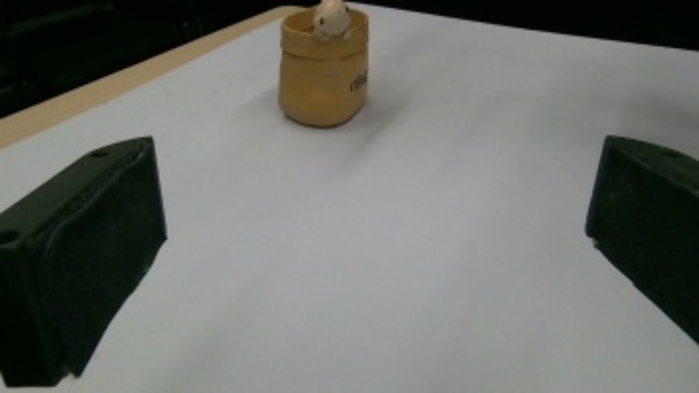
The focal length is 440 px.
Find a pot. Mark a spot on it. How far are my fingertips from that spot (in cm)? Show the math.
Where the fingertips would meet: pixel (383, 159), depth ~ 11.2 cm
Pot: pixel (323, 69), depth ~ 33.6 cm
Forward = object depth - fingertip depth = 33.6 - 11.2 = 22.4 cm
Right of the fingertips ~ -2.6 cm
Down from the fingertips ~ -6.5 cm
Distance = sqrt(forward**2 + right**2 + down**2) = sqrt(22.4**2 + (-2.6)**2 + (-6.5)**2) = 23.5 cm
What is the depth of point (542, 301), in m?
0.222
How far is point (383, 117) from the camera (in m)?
0.377
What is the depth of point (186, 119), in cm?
38.0
